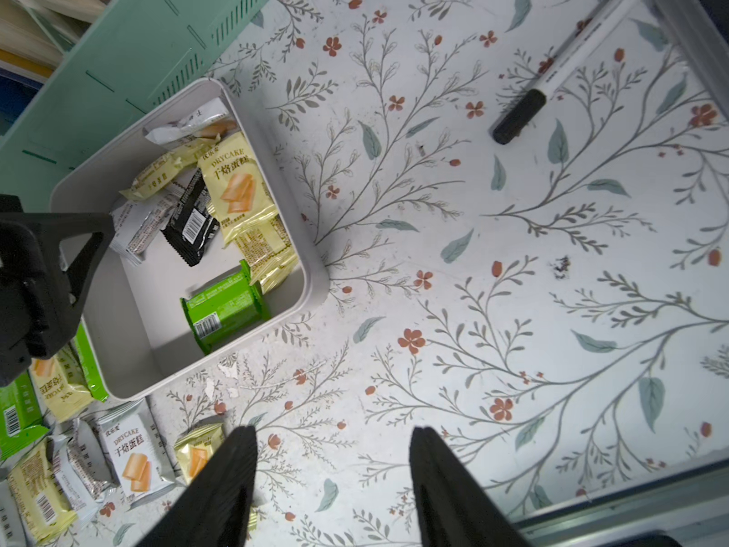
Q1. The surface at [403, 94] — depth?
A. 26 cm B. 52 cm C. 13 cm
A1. A.

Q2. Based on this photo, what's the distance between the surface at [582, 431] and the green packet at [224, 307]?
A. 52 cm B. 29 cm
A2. B.

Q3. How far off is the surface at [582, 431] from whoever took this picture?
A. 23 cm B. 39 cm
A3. A.

